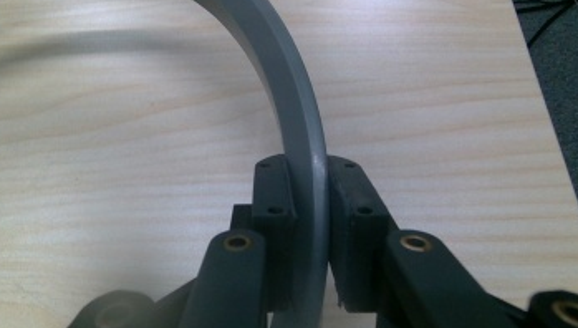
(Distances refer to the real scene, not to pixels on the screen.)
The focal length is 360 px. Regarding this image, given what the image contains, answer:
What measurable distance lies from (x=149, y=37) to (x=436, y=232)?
0.578ft

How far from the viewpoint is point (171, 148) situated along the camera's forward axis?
0.17 m

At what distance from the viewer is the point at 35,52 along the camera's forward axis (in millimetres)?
197

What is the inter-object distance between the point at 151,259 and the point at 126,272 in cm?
1.1

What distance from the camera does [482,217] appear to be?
0.15m

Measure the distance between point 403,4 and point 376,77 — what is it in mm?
52

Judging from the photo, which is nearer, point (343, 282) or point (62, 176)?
point (343, 282)

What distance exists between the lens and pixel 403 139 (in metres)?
0.17

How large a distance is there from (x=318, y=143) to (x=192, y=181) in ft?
0.27

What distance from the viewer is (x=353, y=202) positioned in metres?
0.08

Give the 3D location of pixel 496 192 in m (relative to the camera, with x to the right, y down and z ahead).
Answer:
(0.086, 0.012, 0.153)

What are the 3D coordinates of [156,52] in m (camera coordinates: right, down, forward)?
(-0.072, -0.061, 0.192)

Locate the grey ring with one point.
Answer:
(287, 90)

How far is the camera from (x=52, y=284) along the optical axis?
0.14 metres

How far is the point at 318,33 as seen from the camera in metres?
0.19

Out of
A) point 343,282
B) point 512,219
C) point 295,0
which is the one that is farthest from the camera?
point 295,0

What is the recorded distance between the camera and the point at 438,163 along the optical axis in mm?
160
